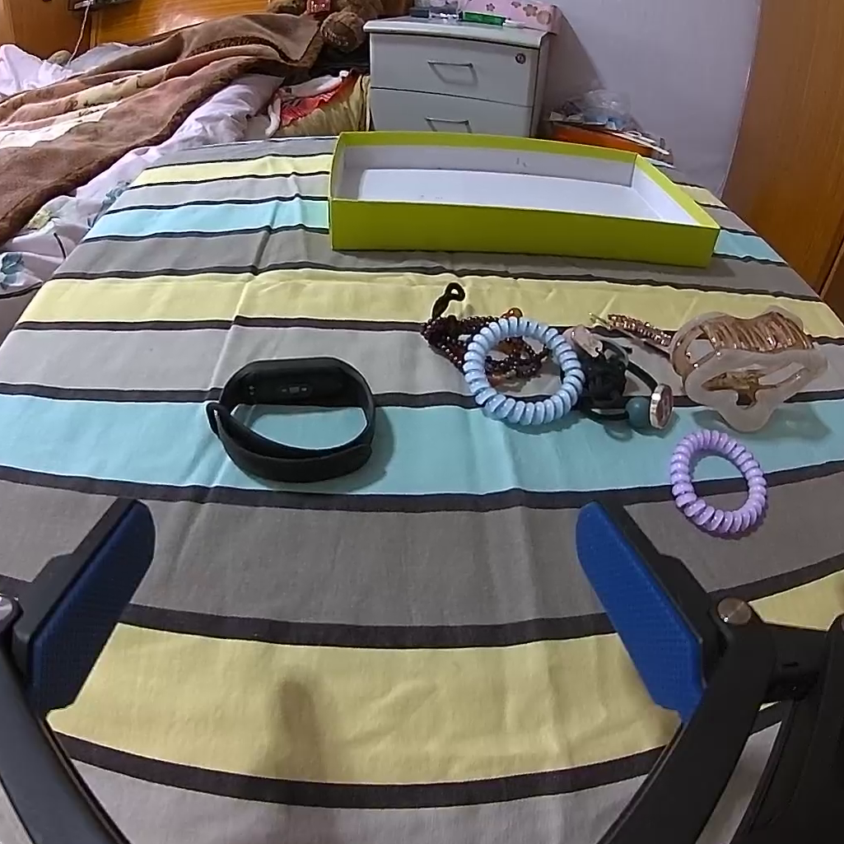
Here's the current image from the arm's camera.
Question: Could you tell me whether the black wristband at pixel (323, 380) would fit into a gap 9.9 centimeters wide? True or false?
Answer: True.

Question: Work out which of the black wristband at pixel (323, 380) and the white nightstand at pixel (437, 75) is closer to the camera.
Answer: black wristband

